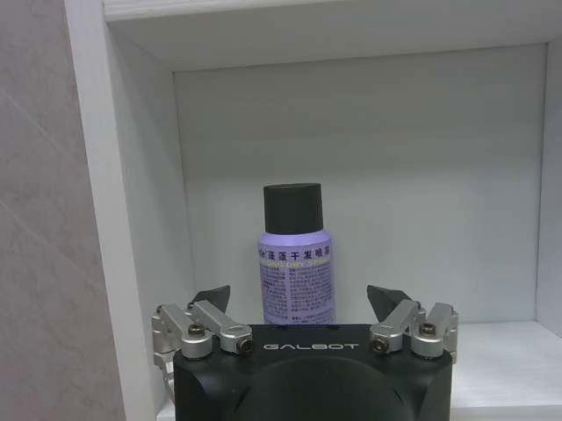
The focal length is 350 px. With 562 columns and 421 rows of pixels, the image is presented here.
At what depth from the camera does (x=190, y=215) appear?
26.5 centimetres

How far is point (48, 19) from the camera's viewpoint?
0.849 ft

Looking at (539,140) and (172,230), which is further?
(539,140)

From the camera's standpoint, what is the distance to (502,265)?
0.872 ft

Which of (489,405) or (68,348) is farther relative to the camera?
(68,348)

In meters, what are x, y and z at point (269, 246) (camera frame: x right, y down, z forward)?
(-0.008, 0.018, 0.194)

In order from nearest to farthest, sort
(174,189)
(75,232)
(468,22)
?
(468,22), (174,189), (75,232)

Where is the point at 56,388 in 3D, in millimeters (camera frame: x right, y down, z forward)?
(-202, 156, 305)

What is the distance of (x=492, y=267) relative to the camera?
0.266m

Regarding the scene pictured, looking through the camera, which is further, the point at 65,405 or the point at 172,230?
the point at 65,405

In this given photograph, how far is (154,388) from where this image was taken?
0.187 m

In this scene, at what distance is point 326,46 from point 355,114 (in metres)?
0.055

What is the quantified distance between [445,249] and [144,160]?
0.735 ft

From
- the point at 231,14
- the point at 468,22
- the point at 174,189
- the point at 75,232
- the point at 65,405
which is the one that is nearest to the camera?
the point at 231,14

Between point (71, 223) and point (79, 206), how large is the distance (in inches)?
0.64

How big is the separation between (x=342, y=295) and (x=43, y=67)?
294mm

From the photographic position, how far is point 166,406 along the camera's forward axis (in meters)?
0.195

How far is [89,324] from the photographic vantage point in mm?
294

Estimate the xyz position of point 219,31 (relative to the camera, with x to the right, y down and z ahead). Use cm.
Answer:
(-3.4, -9.8, 18.2)

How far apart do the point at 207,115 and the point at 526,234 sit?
258mm

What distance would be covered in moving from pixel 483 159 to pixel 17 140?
1.194 ft

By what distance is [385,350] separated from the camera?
0.123 meters

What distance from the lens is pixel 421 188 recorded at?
260 mm
